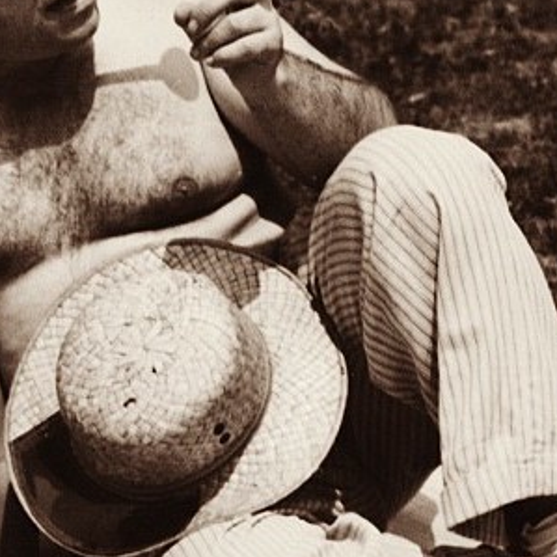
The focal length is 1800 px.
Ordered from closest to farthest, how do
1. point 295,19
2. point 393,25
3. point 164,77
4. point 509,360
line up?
point 509,360
point 164,77
point 295,19
point 393,25

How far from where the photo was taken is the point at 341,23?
5.78 metres

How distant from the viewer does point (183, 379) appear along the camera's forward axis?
8.37ft

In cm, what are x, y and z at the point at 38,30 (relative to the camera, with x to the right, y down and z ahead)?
(-38, -39, 281)

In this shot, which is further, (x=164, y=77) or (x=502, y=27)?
(x=502, y=27)

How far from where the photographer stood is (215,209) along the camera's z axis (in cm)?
299

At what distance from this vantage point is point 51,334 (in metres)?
2.84

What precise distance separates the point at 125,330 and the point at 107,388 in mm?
91

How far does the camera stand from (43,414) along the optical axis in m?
2.80

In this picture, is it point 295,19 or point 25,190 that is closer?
point 25,190

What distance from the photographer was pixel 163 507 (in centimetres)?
267

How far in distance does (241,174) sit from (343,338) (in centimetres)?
37

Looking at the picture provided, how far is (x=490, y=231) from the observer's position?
254 cm

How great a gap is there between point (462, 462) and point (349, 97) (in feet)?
2.40

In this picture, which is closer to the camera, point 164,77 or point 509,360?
point 509,360

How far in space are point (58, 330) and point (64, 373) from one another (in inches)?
9.2

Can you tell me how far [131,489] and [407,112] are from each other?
9.40 ft

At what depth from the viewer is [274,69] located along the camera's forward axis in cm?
279

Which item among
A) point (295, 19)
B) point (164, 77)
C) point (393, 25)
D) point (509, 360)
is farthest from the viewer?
point (393, 25)

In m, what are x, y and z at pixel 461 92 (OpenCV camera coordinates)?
(0.55, -0.56, 5.44)

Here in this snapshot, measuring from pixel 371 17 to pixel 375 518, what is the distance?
3304 mm

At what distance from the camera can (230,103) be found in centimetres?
295

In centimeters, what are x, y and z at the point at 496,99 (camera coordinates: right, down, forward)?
(65, -53, 538)
